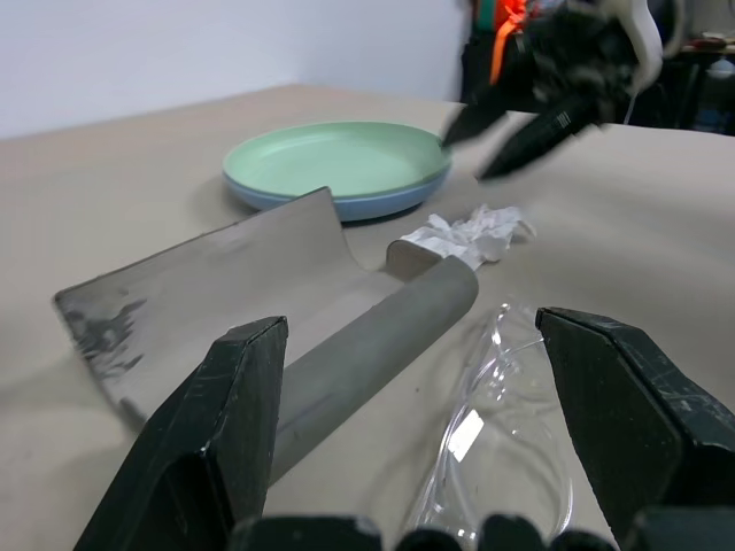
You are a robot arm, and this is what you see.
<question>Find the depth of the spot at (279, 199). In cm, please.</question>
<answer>Estimated at 30.9 cm.</answer>
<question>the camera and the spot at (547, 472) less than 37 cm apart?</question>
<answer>yep</answer>
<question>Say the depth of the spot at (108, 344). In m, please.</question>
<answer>It's roughly 0.183 m from the lens.</answer>
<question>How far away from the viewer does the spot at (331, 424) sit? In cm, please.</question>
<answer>Estimated at 16.4 cm.</answer>
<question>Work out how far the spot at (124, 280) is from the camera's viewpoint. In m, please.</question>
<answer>Close to 0.184 m.</answer>
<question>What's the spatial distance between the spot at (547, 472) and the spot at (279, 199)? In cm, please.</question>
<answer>Around 23.1 cm.</answer>
